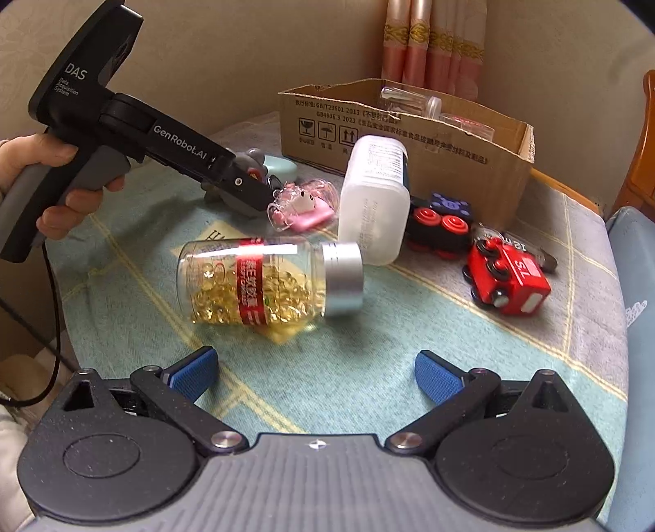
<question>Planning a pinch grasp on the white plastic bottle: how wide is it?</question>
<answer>Around 4.1 centimetres, I'd say.</answer>
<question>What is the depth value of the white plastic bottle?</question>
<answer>It's about 17.6 centimetres away.</answer>
